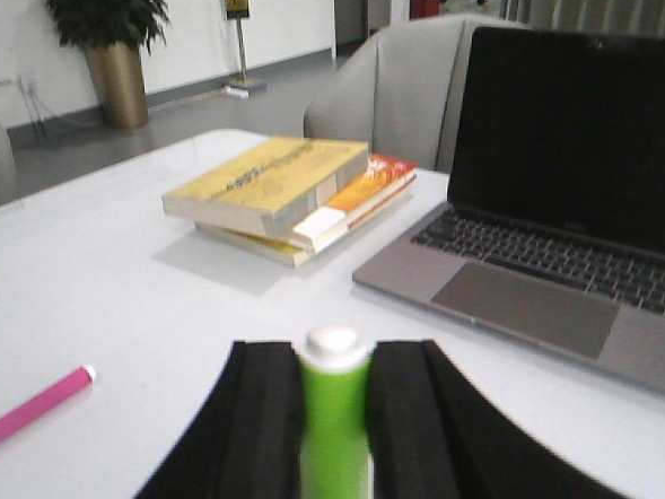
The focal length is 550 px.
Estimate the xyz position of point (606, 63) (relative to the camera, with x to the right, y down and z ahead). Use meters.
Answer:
(0.266, -0.181, 0.543)

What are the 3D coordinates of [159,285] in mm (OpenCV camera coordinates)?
(-170, 35, 546)

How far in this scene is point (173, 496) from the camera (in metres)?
0.073

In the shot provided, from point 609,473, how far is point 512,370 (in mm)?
98

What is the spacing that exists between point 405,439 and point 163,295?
18.73 inches

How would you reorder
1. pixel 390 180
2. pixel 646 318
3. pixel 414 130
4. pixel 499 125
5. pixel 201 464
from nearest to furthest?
pixel 201 464 < pixel 646 318 < pixel 499 125 < pixel 390 180 < pixel 414 130

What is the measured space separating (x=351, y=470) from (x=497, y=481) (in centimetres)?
4.5

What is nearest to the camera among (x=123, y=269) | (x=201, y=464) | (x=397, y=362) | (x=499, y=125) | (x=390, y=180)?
(x=201, y=464)

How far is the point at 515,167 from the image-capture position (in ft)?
2.052

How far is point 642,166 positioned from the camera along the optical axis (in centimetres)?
55.5

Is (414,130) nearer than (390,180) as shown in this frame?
No

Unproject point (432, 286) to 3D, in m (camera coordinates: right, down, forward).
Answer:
(0.094, 0.034, 0.522)

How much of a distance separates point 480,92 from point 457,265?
0.207 meters

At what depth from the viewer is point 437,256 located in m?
0.568

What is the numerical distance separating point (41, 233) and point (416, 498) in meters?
0.669

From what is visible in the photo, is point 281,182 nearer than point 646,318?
No

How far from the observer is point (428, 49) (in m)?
1.051

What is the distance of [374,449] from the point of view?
91 millimetres

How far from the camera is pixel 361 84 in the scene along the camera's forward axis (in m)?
1.074

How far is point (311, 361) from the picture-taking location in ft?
0.342

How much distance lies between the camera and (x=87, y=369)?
0.422 m

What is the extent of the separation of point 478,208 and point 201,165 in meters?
0.413

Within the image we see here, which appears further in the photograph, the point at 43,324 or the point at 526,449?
the point at 43,324
